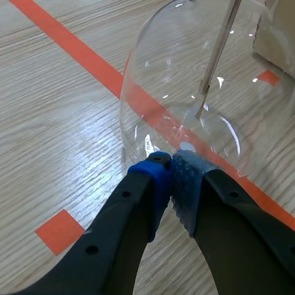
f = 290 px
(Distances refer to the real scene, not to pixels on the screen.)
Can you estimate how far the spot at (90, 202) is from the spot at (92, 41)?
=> The spot at (92, 41) and the spot at (90, 202) sit about 16.2 centimeters from each other.
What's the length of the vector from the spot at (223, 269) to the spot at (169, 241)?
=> Between the spot at (223, 269) and the spot at (169, 241), the distance is 7.4 centimeters.
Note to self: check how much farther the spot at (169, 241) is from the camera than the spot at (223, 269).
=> Seen from the camera, the spot at (169, 241) lies further off than the spot at (223, 269) by about 7.2 centimeters.
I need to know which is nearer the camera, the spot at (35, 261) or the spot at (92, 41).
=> Between the spot at (35, 261) and the spot at (92, 41), the lens is nearest to the spot at (35, 261).
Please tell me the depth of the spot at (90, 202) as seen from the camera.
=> From where the picture was taken, the spot at (90, 202) is about 17.0 centimeters away.
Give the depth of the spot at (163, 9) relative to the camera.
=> The spot at (163, 9) appears at a camera distance of 13.4 centimeters.
